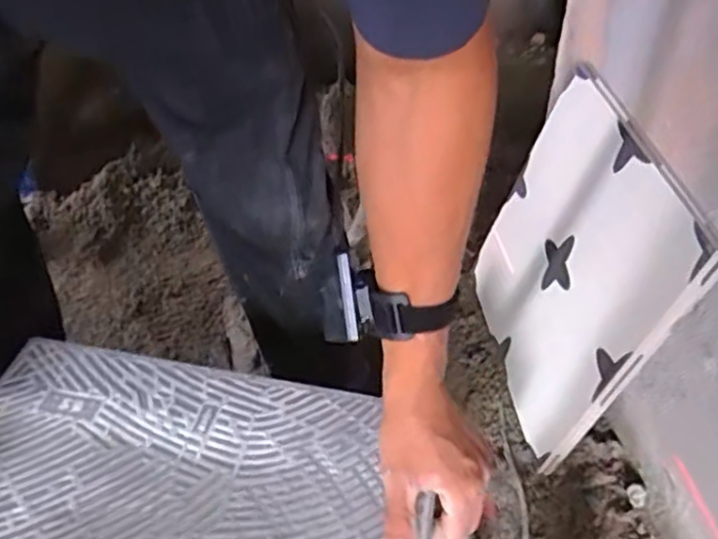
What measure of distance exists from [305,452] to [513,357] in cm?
54.3

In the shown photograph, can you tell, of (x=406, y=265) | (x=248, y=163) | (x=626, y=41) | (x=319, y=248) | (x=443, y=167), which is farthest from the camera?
(x=626, y=41)

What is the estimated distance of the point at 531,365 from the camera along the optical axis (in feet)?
3.196

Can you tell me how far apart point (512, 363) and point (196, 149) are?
0.638 meters

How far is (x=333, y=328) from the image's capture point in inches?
20.23

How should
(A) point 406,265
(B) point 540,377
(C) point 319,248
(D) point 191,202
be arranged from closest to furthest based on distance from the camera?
(A) point 406,265, (C) point 319,248, (B) point 540,377, (D) point 191,202

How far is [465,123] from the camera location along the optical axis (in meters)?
0.388

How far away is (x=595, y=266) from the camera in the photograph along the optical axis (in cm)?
85.9

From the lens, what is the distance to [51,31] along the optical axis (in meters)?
0.462

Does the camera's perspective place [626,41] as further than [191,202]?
No

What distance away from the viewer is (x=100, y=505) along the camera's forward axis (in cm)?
51.6

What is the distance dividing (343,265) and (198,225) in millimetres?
906

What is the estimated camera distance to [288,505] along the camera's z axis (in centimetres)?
51.2

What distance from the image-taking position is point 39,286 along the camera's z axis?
67.6 cm

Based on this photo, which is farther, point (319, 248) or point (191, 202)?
point (191, 202)

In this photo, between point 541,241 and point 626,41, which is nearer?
point 626,41

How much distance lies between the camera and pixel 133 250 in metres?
1.296

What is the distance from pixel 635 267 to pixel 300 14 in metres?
0.474

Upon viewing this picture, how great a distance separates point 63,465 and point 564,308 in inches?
25.34

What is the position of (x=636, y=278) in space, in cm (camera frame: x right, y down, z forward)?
(31.4, 1.1, 77.6)

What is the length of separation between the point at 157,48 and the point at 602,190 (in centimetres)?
60.1

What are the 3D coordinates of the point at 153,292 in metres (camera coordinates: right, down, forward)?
(-0.372, 0.041, 1.219)

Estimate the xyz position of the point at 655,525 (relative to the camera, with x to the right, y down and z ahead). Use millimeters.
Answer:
(378, 326, 873)
